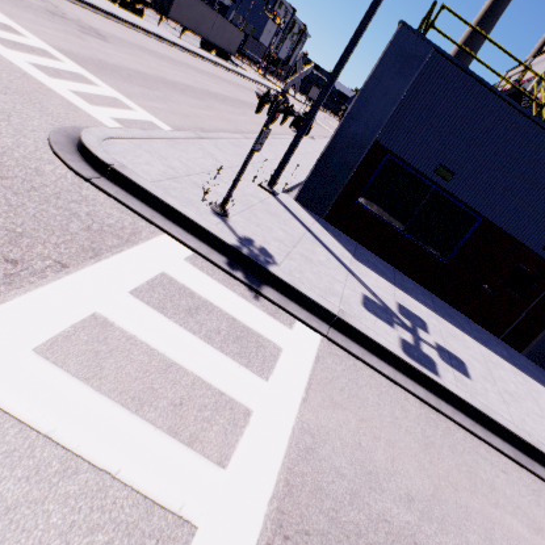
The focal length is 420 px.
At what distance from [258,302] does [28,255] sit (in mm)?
2920

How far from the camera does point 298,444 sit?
4.22 meters

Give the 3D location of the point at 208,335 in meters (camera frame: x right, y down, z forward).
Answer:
(-0.73, 0.75, 5.01)

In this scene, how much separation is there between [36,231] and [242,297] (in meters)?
2.62

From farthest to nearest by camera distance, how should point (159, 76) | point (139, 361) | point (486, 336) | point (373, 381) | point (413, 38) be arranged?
1. point (159, 76)
2. point (486, 336)
3. point (413, 38)
4. point (373, 381)
5. point (139, 361)

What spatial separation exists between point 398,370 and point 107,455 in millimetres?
4858

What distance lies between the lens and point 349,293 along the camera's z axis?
7.94 m

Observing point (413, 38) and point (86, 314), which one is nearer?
point (86, 314)

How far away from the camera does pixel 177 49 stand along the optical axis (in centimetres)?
3093

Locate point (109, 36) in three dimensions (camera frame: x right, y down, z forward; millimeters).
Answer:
(-6770, -9953, 19212)

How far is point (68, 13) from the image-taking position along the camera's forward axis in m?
18.2

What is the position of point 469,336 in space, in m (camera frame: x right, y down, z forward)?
(4.92, 1.61, 9.94)

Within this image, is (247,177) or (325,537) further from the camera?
(247,177)

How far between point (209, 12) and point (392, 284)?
40142 mm

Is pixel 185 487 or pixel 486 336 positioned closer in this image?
pixel 185 487

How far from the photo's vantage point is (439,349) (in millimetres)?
7987

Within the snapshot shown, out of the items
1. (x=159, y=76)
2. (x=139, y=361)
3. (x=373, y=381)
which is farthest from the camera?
(x=159, y=76)

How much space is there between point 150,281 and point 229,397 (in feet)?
6.13

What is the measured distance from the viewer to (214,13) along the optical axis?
137 ft

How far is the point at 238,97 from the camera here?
27412 millimetres

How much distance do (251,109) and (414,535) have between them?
25.5 meters

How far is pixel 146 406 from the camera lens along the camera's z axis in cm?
371

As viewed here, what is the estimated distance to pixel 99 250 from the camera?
5.34 metres
